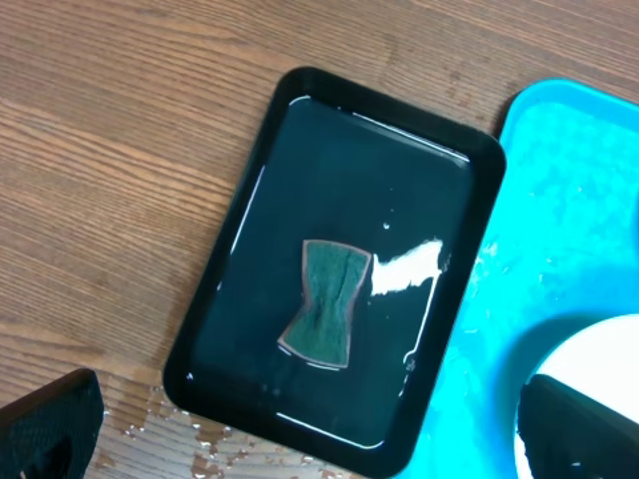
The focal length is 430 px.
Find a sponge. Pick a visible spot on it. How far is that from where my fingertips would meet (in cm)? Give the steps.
Where the fingertips would meet: pixel (308, 393), depth ≈ 9.5 cm
Sponge: pixel (328, 302), depth ≈ 32.4 cm
Forward = object depth - fingertip depth = 32.4 - 9.5 = 22.9 cm
Right of the fingertips ≈ 1.2 cm
Down from the fingertips ≈ 1.3 cm
Total distance = √(forward² + right² + down²) = √(22.9² + 1.2² + 1.3²) = 23.0 cm
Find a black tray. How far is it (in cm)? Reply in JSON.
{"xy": [390, 173], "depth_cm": 35.9}
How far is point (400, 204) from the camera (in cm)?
35.7
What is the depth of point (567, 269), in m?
0.362
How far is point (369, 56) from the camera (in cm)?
37.4
